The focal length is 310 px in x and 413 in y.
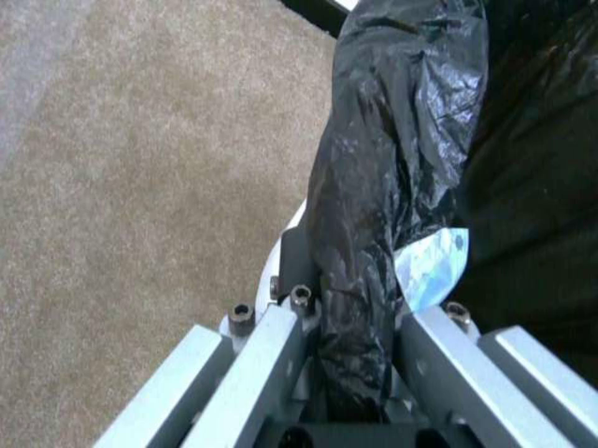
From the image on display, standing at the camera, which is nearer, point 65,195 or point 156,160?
point 65,195

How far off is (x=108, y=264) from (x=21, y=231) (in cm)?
9.6

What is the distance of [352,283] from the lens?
0.088 meters

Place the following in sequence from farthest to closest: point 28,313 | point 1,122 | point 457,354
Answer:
point 1,122 > point 28,313 > point 457,354

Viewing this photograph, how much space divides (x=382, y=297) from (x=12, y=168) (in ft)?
1.540

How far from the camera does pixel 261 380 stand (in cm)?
7.1

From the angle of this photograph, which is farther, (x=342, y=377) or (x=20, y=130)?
(x=20, y=130)

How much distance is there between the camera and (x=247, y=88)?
0.521 m

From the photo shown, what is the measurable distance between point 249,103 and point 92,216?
26.6cm

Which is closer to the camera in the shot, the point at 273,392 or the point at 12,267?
the point at 273,392

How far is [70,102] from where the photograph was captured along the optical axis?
409mm

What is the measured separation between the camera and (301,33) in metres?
0.600

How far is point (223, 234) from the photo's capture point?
443 mm

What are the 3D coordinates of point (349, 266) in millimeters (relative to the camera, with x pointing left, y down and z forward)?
(-15, 9, 89)

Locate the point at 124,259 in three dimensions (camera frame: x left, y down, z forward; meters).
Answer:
(0.223, 0.033, 0.387)

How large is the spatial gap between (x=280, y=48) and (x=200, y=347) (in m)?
0.560

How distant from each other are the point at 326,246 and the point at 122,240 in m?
0.381

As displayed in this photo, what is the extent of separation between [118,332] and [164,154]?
7.55 inches

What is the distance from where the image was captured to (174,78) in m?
0.474

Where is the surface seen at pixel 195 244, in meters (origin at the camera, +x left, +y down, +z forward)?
(0.144, 0.021, 0.424)

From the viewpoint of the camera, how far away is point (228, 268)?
43.3 cm

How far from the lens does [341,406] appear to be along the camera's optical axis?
0.289 feet

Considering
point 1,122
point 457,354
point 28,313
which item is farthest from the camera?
point 1,122
